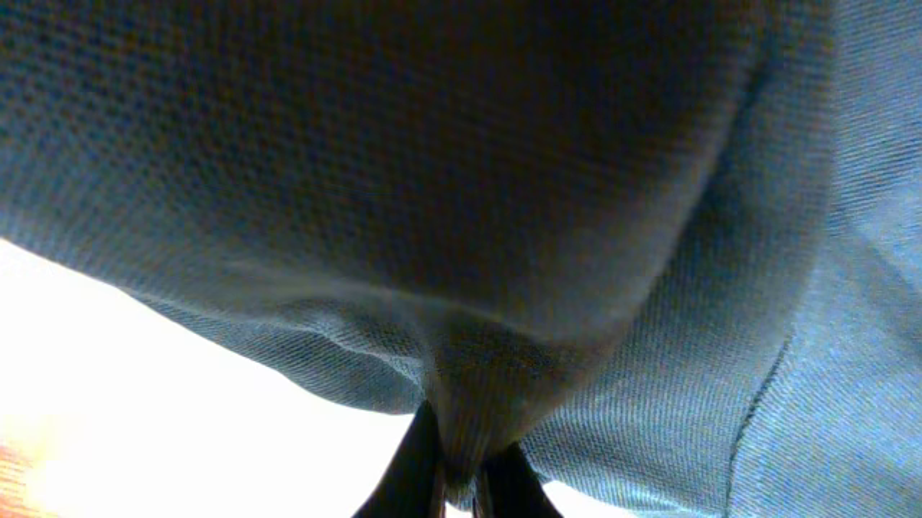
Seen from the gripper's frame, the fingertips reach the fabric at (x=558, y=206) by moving 1.6 centimeters to the right, 4.7 centimeters up and 0.1 centimeters forward.
